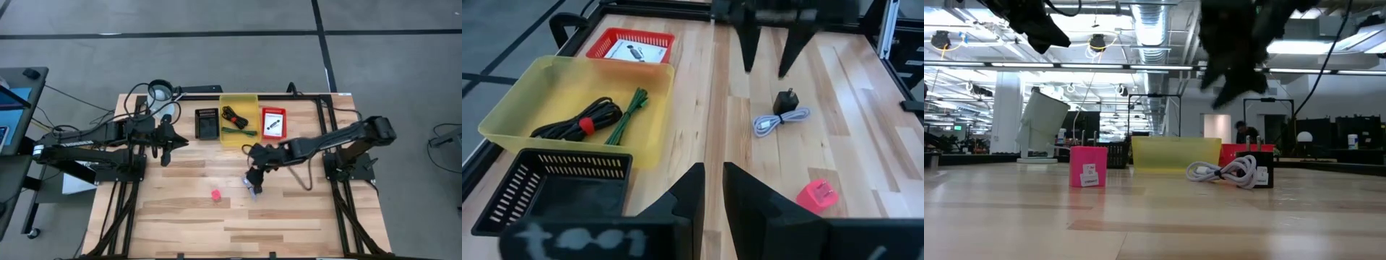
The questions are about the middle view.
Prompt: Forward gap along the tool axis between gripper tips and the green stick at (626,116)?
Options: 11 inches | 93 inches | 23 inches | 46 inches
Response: 11 inches

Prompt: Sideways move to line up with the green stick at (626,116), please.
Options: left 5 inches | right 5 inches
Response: left 5 inches

